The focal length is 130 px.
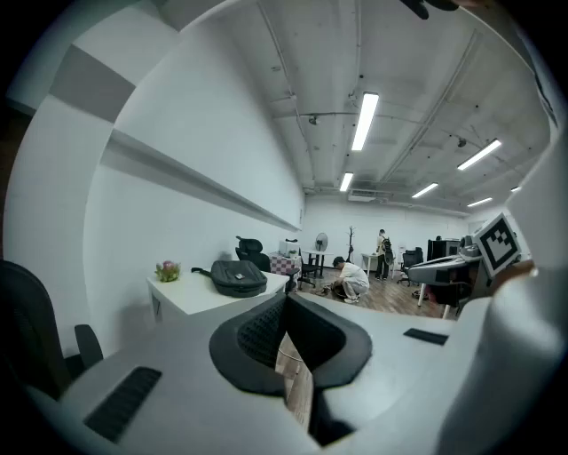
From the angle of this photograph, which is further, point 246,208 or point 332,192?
point 332,192

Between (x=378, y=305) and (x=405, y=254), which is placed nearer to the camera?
(x=378, y=305)

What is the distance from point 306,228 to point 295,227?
3.470ft

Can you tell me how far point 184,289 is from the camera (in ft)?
1.784

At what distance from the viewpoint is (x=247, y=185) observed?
148.3 centimetres

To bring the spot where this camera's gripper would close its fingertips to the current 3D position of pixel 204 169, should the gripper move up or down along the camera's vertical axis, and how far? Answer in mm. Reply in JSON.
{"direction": "up", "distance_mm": 502}

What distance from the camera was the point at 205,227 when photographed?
1127mm

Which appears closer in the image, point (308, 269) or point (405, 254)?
point (308, 269)

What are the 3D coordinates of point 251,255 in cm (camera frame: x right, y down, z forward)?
(-32.5, 27.7, 130.4)

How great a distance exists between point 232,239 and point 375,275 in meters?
4.400

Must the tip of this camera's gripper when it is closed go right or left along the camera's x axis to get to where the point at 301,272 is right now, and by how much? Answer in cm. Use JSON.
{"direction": "right", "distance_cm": 36.2}

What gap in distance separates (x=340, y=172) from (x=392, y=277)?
12.708 feet

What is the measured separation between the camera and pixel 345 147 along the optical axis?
274.9cm

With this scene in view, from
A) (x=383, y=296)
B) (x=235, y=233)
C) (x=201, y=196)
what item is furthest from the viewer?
(x=383, y=296)

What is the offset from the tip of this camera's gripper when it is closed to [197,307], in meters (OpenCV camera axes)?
(-0.349, 0.263, 0.318)

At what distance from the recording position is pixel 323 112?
5.813 ft

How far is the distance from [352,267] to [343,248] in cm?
260.1

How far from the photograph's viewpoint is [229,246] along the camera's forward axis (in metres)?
1.482

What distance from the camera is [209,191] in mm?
1134

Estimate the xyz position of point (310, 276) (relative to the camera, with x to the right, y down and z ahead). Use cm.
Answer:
(73.3, 137.7, 359.6)

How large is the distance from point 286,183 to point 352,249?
3335 millimetres

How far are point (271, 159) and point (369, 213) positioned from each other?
447.1 centimetres

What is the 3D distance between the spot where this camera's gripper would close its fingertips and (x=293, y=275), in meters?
1.524

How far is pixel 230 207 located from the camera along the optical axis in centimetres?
144.8

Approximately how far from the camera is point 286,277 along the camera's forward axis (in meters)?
1.049

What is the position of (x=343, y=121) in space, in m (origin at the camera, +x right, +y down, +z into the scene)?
(1.137, -2.029, 2.024)

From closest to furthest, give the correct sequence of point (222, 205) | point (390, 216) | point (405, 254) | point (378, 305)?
point (222, 205) < point (378, 305) < point (405, 254) < point (390, 216)
